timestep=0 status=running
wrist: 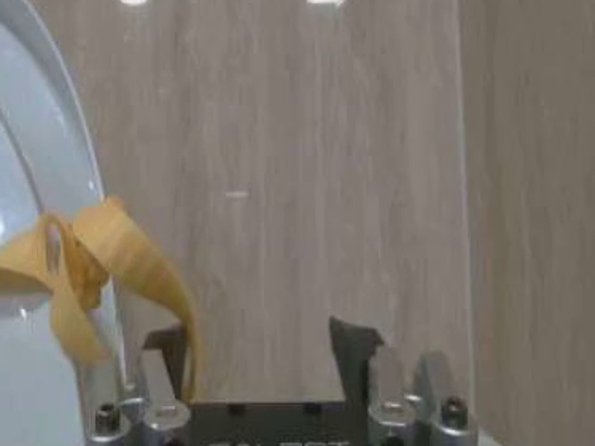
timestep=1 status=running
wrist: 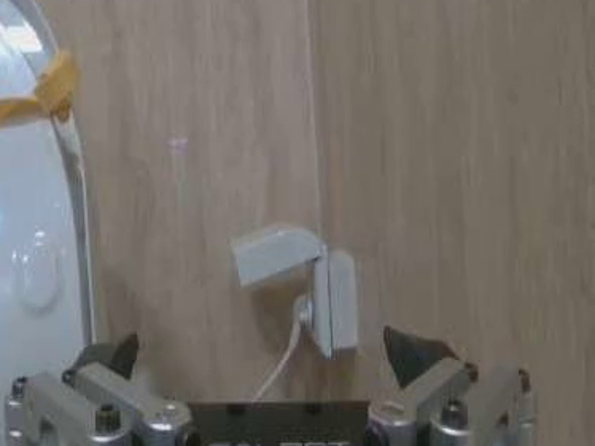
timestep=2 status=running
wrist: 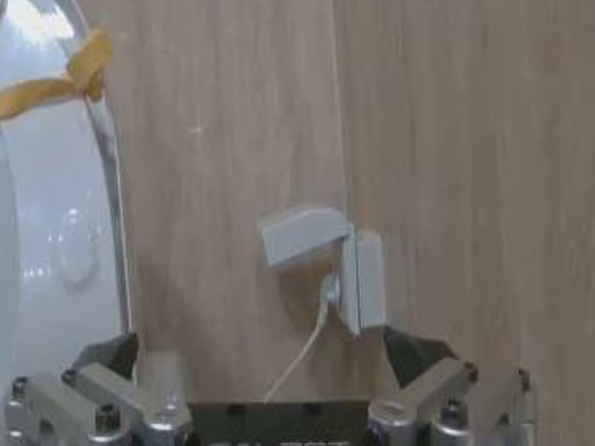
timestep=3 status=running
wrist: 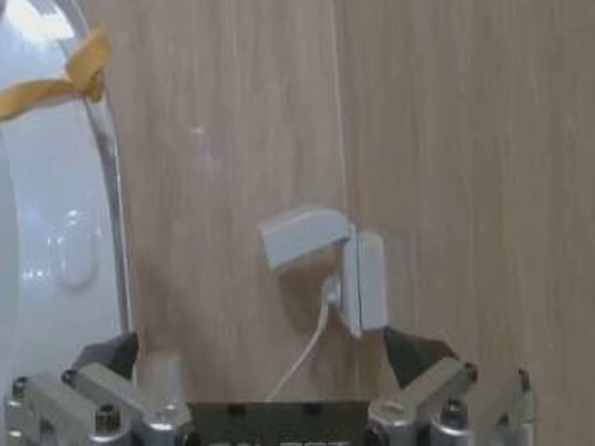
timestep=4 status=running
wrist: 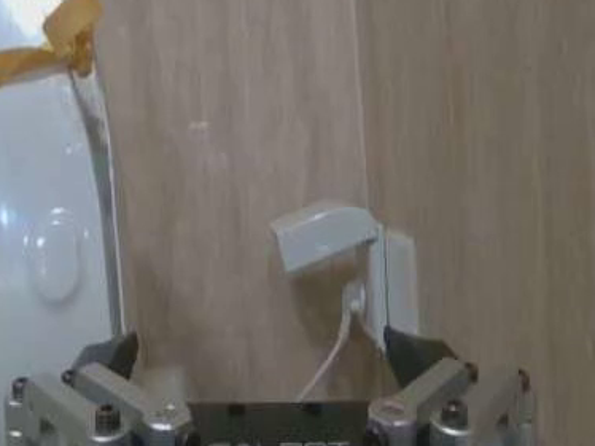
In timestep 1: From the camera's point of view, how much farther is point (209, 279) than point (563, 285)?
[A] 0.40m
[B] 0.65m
[A]
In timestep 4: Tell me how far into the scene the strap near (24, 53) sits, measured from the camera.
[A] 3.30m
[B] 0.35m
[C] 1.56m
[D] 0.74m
[B]
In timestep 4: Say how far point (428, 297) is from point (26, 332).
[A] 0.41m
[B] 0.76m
[A]
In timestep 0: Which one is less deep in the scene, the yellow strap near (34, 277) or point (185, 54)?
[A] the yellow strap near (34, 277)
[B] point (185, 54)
[A]
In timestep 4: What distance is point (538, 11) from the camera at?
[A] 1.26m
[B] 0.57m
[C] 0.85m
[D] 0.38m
[D]
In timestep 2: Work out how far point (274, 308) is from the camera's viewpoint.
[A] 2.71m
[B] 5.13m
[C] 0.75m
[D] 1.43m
[C]
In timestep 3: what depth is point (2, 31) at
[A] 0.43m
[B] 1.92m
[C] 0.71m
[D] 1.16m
[A]
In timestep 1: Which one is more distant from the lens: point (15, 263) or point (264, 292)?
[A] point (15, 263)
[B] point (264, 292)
[B]
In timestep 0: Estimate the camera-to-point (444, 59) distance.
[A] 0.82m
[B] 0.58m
[B]
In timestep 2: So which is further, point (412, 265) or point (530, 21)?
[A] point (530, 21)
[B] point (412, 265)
[B]
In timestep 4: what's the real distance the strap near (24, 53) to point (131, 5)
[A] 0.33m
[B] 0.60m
[A]
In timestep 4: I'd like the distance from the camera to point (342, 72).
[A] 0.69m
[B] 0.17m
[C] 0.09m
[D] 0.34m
[A]
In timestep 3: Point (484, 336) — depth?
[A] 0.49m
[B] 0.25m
[A]
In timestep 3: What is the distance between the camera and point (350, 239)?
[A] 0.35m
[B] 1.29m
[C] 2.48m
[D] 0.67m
[D]
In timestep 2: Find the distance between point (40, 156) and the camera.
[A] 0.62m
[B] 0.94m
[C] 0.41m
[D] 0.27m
[C]
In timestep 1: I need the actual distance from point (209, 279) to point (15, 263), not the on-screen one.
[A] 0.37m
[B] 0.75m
[A]
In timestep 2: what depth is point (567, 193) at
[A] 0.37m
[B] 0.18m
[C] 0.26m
[A]
